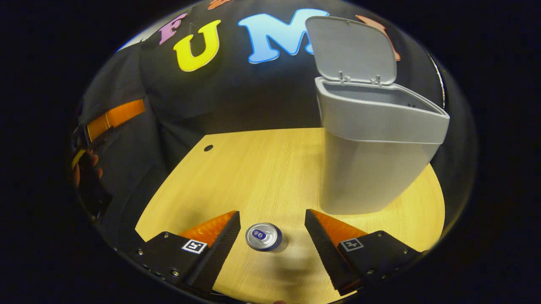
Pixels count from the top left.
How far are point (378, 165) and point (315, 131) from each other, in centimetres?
about 44.0cm

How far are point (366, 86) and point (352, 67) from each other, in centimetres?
about 5.6cm

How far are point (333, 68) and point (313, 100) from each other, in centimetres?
about 27.3cm

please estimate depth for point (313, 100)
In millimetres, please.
about 472mm

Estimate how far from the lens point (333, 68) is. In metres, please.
about 0.204m

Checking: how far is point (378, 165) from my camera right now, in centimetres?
about 14.7cm

